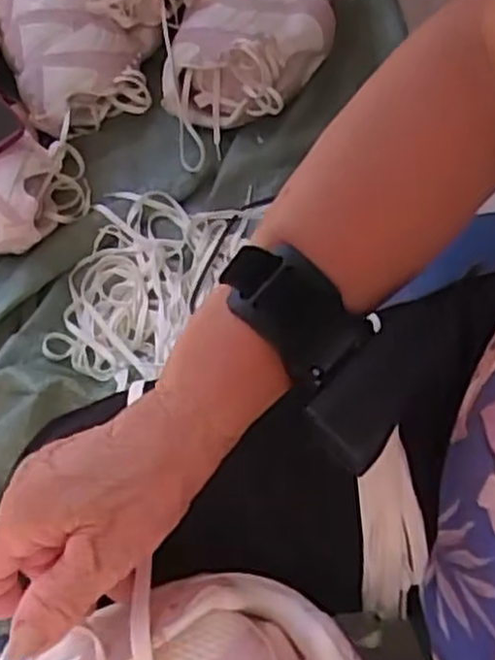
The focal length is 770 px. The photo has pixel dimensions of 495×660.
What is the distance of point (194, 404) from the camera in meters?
0.306

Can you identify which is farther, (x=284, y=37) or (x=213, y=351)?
(x=284, y=37)

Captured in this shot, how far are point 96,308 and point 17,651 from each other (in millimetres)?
565

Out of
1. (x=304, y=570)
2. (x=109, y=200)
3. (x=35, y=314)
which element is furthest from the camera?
(x=109, y=200)

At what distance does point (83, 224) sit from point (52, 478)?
24.44 inches

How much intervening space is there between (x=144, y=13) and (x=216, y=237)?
29.1 centimetres

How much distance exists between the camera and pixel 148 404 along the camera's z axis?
31.7 cm

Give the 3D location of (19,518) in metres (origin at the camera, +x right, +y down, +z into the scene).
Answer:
(-0.089, 0.073, 0.312)

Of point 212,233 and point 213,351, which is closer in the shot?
point 213,351

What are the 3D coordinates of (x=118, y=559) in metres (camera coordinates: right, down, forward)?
(-0.050, 0.088, 0.310)

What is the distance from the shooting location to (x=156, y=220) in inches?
35.96

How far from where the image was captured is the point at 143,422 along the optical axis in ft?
1.030

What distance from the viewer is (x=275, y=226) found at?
0.318 meters

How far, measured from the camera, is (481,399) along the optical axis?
362 millimetres

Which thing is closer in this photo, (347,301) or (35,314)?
(347,301)

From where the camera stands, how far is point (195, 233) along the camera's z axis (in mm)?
895

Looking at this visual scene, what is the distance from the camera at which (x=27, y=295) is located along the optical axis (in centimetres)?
84.2

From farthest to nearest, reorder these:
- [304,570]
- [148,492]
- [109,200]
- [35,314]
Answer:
[109,200]
[35,314]
[304,570]
[148,492]

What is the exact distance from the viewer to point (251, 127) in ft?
2.994

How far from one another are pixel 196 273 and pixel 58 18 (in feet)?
1.195

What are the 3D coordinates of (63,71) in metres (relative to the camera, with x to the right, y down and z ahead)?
(-0.216, -0.303, 0.881)

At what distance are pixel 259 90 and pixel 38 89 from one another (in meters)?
0.264

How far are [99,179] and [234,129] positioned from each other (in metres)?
0.179
